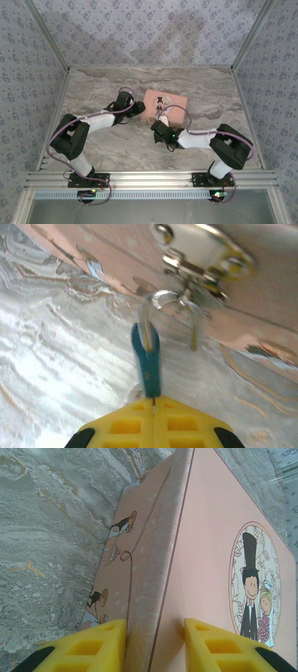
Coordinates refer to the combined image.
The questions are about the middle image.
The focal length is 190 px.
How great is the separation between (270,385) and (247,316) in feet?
0.194

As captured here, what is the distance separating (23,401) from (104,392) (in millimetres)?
49

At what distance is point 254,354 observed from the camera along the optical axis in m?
0.095

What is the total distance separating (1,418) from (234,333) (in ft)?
0.445

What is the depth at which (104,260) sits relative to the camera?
0.087 m

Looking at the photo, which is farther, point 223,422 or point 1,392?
point 1,392

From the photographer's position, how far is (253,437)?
0.097 metres

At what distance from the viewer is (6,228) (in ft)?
0.455

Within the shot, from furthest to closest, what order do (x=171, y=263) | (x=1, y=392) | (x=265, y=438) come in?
(x=1, y=392) > (x=265, y=438) > (x=171, y=263)

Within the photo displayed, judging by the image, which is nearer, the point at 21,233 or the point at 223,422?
the point at 223,422

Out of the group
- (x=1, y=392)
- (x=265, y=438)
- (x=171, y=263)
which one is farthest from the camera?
(x=1, y=392)

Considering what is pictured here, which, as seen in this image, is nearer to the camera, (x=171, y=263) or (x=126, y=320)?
(x=171, y=263)

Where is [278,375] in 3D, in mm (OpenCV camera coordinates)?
(69, 21, 102)

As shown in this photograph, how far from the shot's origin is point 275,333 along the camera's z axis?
2.54 inches

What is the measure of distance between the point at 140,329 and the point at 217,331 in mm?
39

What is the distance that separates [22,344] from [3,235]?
0.272 ft

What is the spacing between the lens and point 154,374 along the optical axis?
99mm

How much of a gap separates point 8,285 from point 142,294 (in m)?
0.096

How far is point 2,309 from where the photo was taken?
0.127m

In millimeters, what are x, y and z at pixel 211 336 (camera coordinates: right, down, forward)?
(34, 1, 105)

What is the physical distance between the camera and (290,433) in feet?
0.314

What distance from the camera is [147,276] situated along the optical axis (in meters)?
0.079

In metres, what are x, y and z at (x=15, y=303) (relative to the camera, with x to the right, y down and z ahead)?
(-0.088, -0.022, 0.127)
